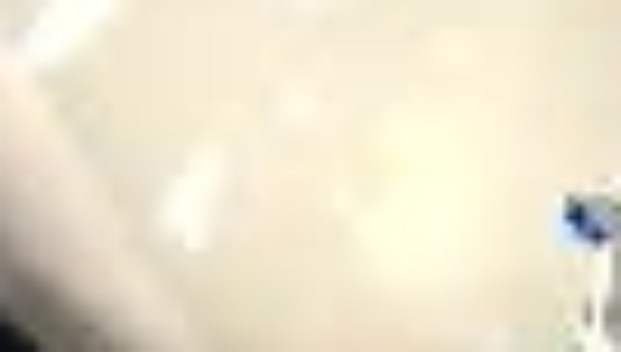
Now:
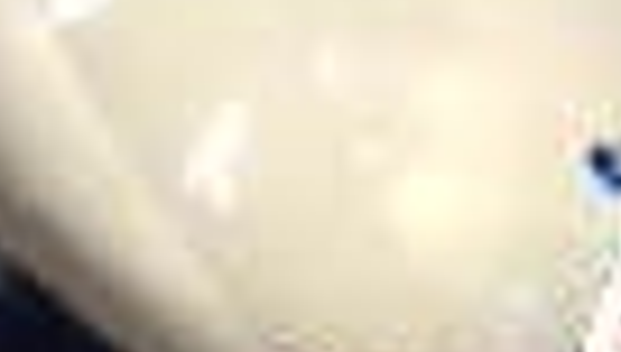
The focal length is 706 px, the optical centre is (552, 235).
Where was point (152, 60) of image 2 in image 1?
[132, 107]
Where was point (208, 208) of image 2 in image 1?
[182, 252]
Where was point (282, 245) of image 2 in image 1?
[259, 290]
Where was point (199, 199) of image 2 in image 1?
[173, 243]
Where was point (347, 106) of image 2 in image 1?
[326, 155]
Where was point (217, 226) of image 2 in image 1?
[191, 271]
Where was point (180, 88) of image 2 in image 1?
[160, 135]
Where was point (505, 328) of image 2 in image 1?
out of view
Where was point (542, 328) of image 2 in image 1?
out of view
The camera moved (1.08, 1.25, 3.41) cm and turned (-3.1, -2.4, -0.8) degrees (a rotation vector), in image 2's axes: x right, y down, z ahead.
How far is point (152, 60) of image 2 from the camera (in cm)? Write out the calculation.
In image 1: (132, 107)
Lens distortion: too large to triangulate
Estimated depth ≈ 135.7 cm
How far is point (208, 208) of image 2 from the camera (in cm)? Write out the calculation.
In image 1: (182, 252)
Lens distortion: too large to triangulate
Estimated depth ≈ 179.2 cm
